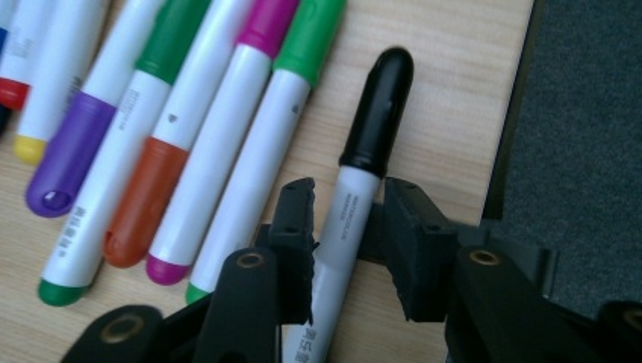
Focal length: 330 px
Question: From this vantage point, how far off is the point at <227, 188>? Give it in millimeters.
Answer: The depth is 117 mm.

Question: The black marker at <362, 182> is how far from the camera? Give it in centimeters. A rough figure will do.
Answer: Approximately 11 cm.

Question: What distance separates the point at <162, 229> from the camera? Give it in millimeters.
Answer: That's 115 mm.

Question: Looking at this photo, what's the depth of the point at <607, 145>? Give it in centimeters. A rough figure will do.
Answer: Around 76 cm.

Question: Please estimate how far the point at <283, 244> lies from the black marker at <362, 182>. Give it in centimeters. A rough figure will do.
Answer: Looks like 5 cm.

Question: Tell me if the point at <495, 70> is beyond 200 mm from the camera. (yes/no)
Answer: no

